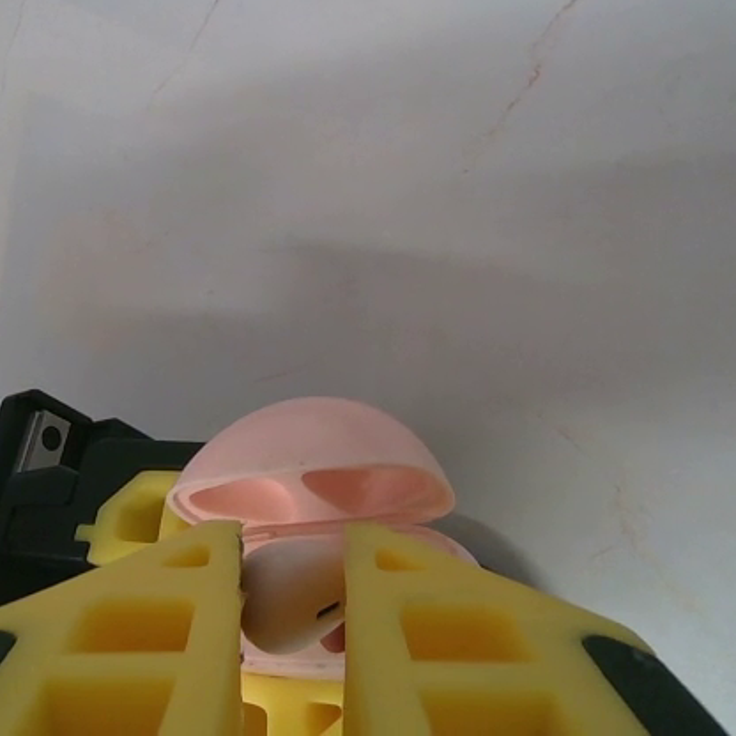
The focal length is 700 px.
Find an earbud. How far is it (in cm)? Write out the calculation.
Location: (296, 575)
Opposite edges: (293, 538), (293, 650)
Apparent size = 650 - 538 = 112 px
Real size ≈ 1.4 cm
Distance = focal length · real size / apparent size = 700 · 1.4 / 112 = 8.7 cm
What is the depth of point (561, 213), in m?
0.18
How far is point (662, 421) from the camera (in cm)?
16.1
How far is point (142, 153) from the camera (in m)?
0.33
